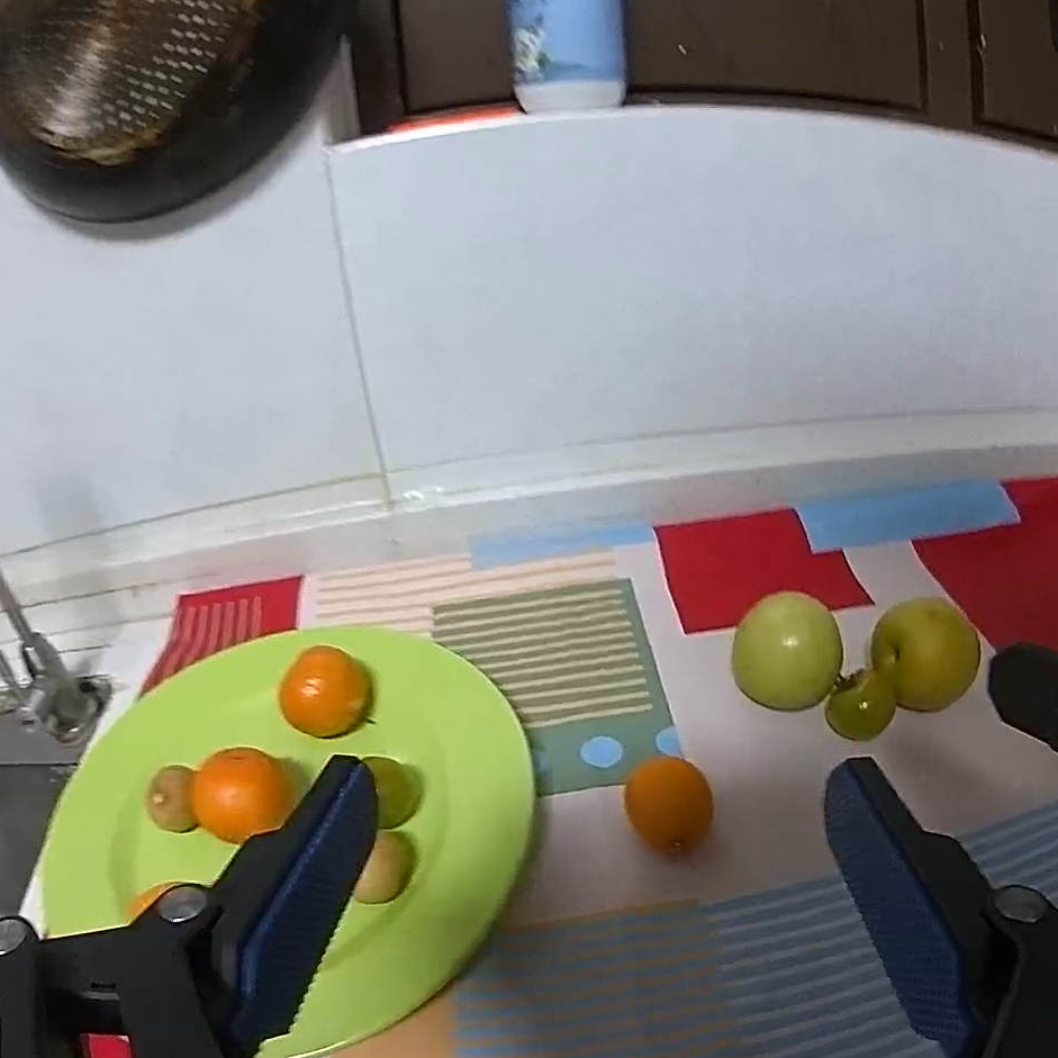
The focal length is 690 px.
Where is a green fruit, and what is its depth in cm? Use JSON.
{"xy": [786, 642], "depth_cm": 27.5}
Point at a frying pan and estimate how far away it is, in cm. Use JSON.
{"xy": [155, 73], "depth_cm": 19.7}
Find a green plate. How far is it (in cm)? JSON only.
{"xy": [442, 719], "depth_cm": 28.0}
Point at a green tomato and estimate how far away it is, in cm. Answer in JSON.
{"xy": [861, 703], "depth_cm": 26.2}
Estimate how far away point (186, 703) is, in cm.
29.1
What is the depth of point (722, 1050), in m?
0.172
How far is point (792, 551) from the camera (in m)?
0.377
